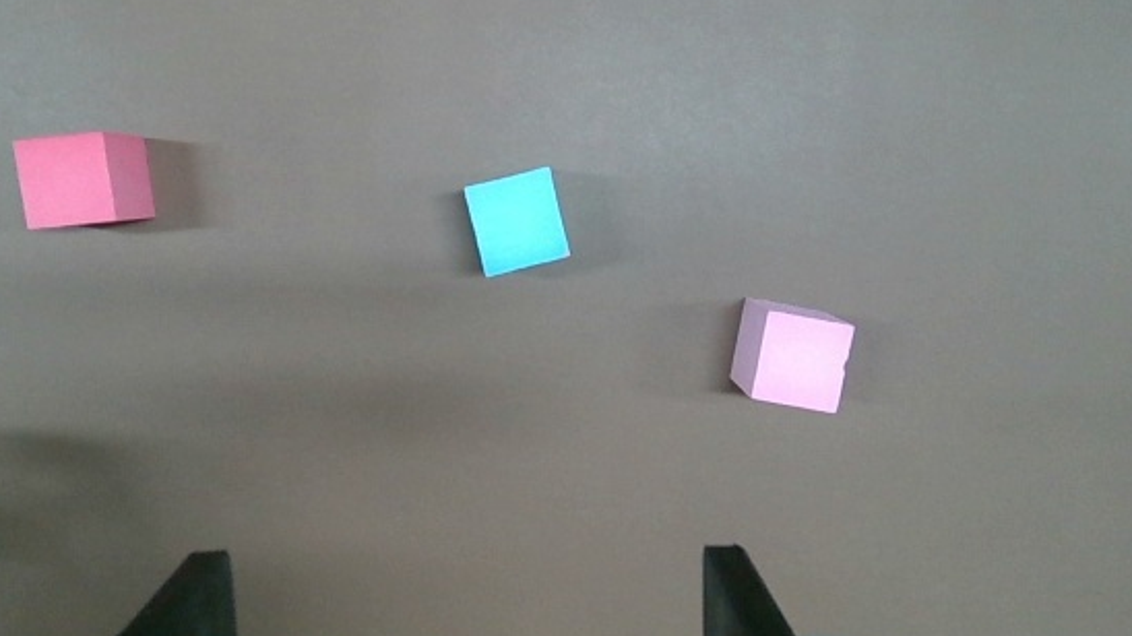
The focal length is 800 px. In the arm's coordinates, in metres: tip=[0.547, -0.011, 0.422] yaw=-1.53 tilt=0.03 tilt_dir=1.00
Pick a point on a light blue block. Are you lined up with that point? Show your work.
Light blue block: pixel (519, 221)
Going straight down, the gripper lands at: (516, 291)
Error right in the image ≈ 0.003 m
Error up in the image ≈ 0.053 m
Image right, in the arm's axes = (cos(yaw), sin(yaw)) = (cos(-1.53), sin(-1.53)) = (0.041, -0.999)
Image up, in the arm's axes = (-sin(yaw), cos(yaw)) = (0.999, 0.041)
Move = error right * image right + error up * image up = 0.003 * (0.041, -0.999) + 0.053 * (0.999, 0.041) = (0.053, -0.001) m
Goal = tip + move = (0.547, -0.011) + (0.053, -0.001) = (0.600, -0.012) m
Distance to move = sqrt(0.053^2 + (-0.001)^2) = 0.053 m
Lined up (within 0.02 m)? 0.053 >= 0.02, so no
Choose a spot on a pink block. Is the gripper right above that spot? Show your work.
Pink block: pixel (794, 356)
Going straight down, the gripper lands at: (516, 291)
Error right in the image ≈ 0.186 m
Error up in the image ≈ -0.039 m
Image right, in the arm's axes = (cos(yaw), sin(yaw)) = (cos(-1.53), sin(-1.53)) = (0.041, -0.999)
Image up, in the arm's axes = (-sin(yaw), cos(yaw)) = (0.999, 0.041)
Move = error right * image right + error up * image up = 0.186 * (0.041, -0.999) + (-0.039) * (0.999, 0.041) = (-0.031, -0.187) m
Goal = tip + move = (0.547, -0.011) + (-0.031, -0.187) = (0.516, -0.198) m
Distance to move = sqrt((-0.031)^2 + (-0.187)^2) = 0.190 m
Lined up (within 0.02 m)? 0.190 >= 0.02, so no
